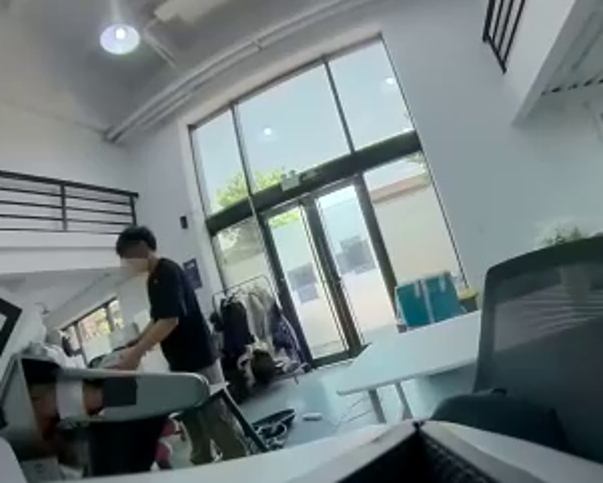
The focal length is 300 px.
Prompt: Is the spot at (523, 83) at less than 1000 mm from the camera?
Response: no

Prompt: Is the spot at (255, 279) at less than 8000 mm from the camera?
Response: yes

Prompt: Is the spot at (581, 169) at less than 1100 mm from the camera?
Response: no

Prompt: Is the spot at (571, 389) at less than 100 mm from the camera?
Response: no

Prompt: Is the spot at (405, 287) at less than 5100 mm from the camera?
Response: yes

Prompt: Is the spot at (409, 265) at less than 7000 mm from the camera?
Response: yes

